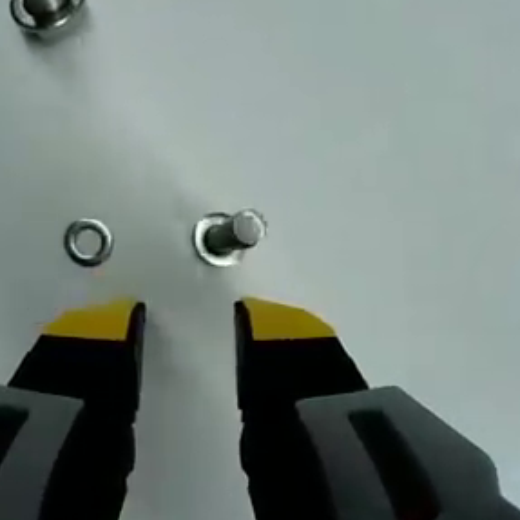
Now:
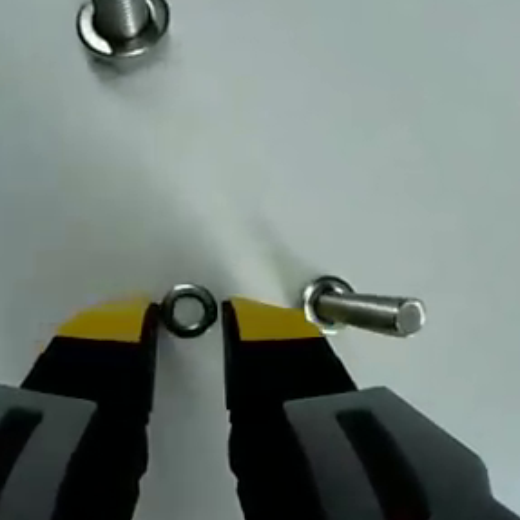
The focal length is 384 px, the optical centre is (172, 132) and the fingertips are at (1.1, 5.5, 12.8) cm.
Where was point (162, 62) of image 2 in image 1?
[82, 34]
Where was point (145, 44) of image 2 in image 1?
[65, 17]
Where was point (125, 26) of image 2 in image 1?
[46, 2]
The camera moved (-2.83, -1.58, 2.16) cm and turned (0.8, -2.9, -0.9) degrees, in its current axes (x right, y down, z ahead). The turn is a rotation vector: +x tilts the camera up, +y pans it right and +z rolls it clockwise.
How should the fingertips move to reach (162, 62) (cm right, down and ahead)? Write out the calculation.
In image 1: (82, 34)
Lens distortion: small
Corrected for the turn = (82, 34) rotated by (-0.8, 2.9, 0.9) degrees = (104, 39)
Shift in x = 104 - 162 = -58 px
Pixels from centre = 104 - 172 = -68 px
Depth = (focal length × move right - pixels from centre × move ahead) / shift = (384 × (-2.83) - (-68) × 2.16) / (-58) = (-1086.72 - (-146.88)) / (-58) = -939.84 / (-58) = 16.2 cm
Right of the camera = (x - centre x) × depth / focal length = (162 - 172) × 16.2 / 384 = -0.4 cm
Down from the camera = (y - centre y) × depth / focal length = (62 - 132) × 16.2 / 384 = -3.0 cm
From the fingertips = (right, down, depth) - fingertips = (-0.4, -3.0, 16.2) - (1.1, 5.5, 12.8) = (-1.5, -8.5, 3.4) cm
Between the fingers? no
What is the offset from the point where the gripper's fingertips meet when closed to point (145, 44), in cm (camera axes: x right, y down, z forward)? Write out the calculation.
In image 1: (65, 17)
Lens distortion: too large to triangulate
Depth by eye ≈ 13.8 cm
Right of the camera = (x - centre x) × depth / focal length = (145 - 172) × 13.8 / 384 = -1.0 cm
Down from the camera = (y - centre y) × depth / focal length = (44 - 132) × 13.8 / 384 = -3.2 cm
From the fingertips = (right, down, depth) - fingertips = (-1.0, -3.2, 13.8) - (1.1, 5.5, 12.8) = (-2.1, -8.7, 1.0) cm
Between the fingers? no
